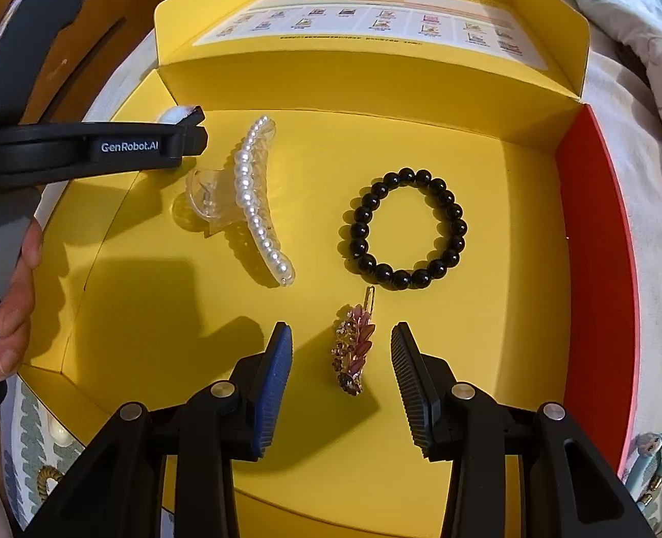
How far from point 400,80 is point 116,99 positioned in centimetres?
30.6

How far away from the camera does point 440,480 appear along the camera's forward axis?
0.388ft

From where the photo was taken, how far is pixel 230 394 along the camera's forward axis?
0.248 ft

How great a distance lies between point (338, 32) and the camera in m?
0.176

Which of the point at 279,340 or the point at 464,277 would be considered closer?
the point at 279,340

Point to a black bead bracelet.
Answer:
(408, 228)

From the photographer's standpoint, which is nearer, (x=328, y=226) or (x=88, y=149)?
(x=88, y=149)

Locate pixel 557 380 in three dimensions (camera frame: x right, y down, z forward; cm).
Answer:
(11.6, 6.0, 12.6)

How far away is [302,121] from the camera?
211 mm

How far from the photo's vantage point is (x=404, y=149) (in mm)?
189

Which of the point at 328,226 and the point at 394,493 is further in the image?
the point at 328,226

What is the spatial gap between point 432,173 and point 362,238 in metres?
0.065

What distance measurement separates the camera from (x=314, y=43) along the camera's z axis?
0.171 metres

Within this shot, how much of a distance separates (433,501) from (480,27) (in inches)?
12.76

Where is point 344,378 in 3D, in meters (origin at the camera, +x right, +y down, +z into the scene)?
(0.006, 0.049, 0.135)

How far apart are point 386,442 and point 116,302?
0.185 metres

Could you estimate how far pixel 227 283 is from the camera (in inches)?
6.66

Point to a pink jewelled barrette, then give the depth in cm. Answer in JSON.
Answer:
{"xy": [354, 353], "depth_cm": 13.5}

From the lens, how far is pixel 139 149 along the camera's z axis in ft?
0.339
